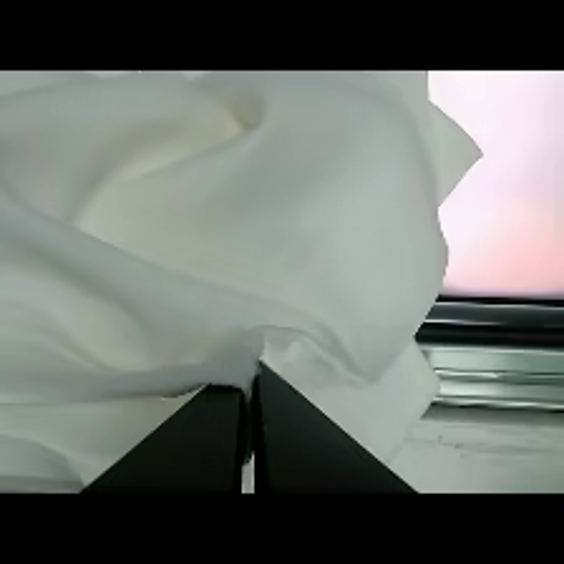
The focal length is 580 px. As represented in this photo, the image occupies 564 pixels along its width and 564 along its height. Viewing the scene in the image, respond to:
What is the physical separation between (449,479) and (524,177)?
0.598 feet

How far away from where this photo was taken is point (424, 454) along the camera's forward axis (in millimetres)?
353

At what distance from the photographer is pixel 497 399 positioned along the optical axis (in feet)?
1.120

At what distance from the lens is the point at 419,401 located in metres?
0.334

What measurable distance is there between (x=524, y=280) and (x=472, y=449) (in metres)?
0.106

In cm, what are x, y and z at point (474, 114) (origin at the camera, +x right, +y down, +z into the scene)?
(11.8, -10.1, 29.8)

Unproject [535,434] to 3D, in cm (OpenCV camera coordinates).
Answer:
(17.2, 7.3, 34.3)

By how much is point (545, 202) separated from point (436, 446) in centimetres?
15.3

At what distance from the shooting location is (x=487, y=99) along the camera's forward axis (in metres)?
0.295

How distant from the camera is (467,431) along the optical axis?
34.8 cm

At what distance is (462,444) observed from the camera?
350mm

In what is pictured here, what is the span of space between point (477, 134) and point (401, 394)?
0.479 ft

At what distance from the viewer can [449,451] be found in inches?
13.84

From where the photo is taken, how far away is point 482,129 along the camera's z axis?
0.299 meters

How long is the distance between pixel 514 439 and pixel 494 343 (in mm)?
61

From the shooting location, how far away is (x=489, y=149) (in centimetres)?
30.2

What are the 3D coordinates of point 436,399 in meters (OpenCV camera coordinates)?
(0.115, 0.052, 0.344)

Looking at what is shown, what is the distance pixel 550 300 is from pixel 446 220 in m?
0.074
